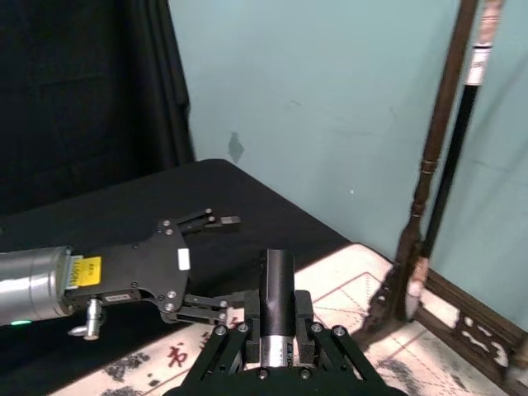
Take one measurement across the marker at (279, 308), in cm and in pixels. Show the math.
Real size ≈ 1.7 cm
Opposite edges: (260, 308), (294, 308)
Size in pixels = 294 - 260 = 34 px
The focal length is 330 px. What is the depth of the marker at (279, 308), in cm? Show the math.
Distance from the camera = focal length · real size / size in pixels = 330 · 1.7 / 34 = 16.5 cm
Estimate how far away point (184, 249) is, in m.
0.276
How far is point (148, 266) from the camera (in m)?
0.265
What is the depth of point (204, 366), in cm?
12.4
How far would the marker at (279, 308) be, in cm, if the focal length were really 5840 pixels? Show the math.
Distance from the camera = focal length · real size / size in pixels = 5840 · 1.7 / 34 = 292.0 cm
